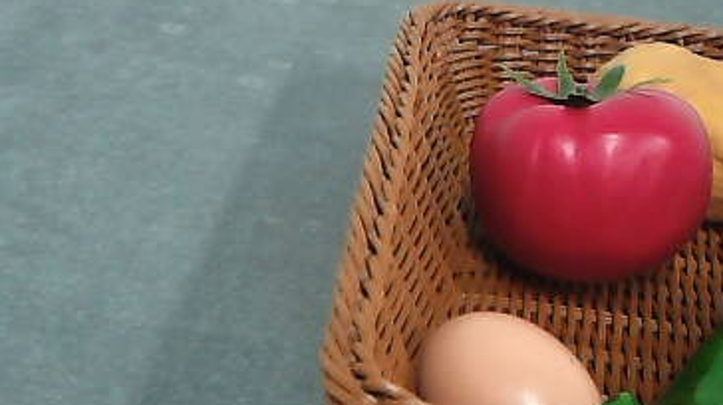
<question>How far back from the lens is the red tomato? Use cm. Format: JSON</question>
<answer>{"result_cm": 29.9}</answer>
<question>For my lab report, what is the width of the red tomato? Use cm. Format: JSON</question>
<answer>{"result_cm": 8.3}</answer>
